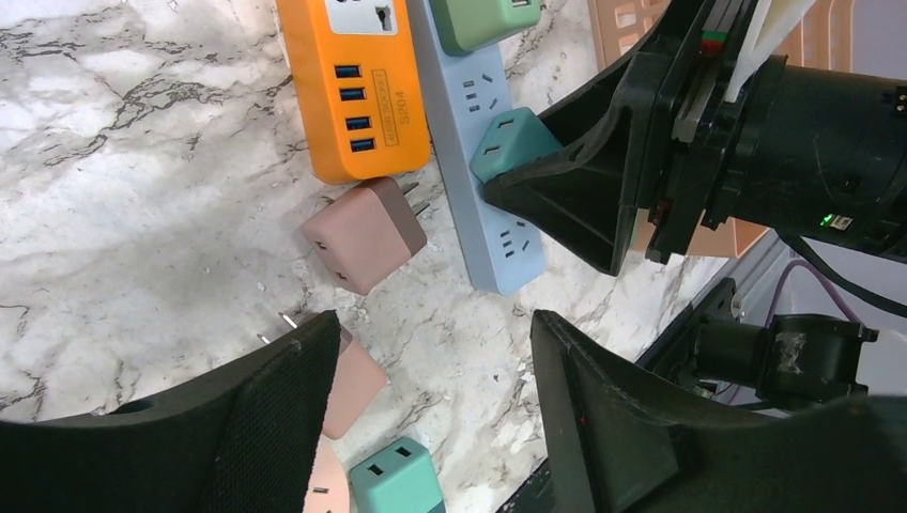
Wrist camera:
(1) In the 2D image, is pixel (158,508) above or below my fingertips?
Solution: below
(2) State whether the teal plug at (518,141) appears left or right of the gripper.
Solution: right
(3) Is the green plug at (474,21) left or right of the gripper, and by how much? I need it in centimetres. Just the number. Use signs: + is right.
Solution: 1.6
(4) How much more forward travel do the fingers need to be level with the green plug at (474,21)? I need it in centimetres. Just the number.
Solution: 13.4
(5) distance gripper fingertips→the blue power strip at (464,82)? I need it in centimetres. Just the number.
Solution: 14.6
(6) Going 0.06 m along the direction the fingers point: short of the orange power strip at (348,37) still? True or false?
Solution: true
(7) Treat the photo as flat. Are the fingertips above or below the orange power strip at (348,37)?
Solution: below
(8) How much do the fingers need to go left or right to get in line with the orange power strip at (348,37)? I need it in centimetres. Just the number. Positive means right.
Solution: -3.9
